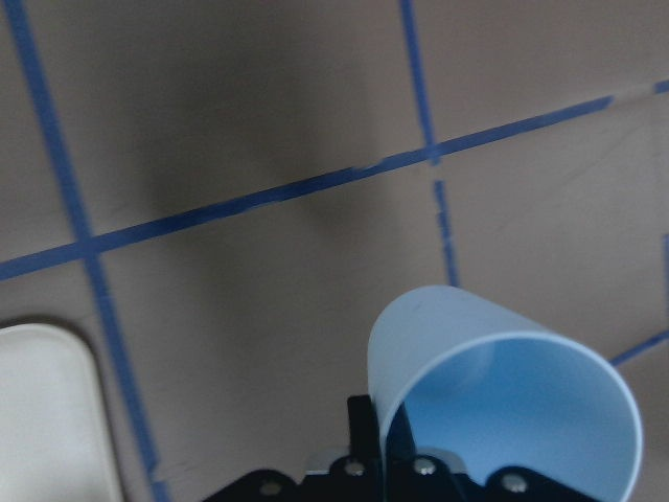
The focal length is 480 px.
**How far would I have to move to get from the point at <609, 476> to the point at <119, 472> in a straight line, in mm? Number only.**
283

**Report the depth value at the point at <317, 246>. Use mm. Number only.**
357

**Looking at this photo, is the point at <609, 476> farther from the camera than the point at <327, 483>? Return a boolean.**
true

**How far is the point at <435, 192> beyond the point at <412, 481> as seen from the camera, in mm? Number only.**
290

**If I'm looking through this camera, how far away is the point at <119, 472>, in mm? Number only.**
308

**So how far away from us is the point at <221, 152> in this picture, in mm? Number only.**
320

